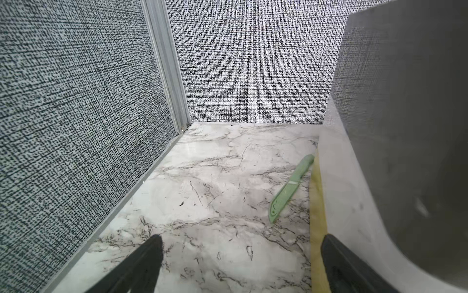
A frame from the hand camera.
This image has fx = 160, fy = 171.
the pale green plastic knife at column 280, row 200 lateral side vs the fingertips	right
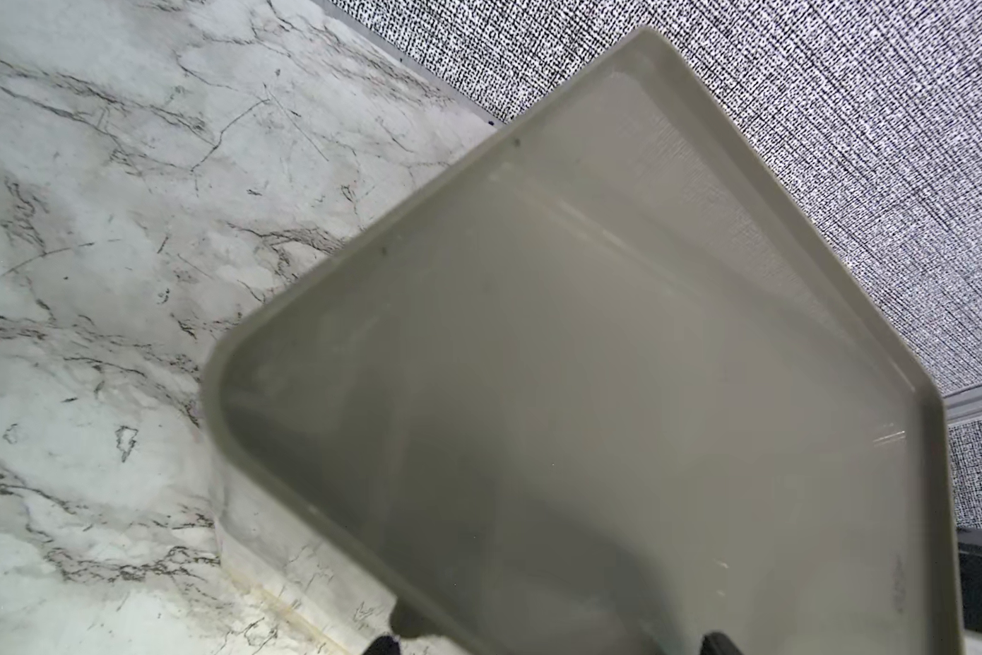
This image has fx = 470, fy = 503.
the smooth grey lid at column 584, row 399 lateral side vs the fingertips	right
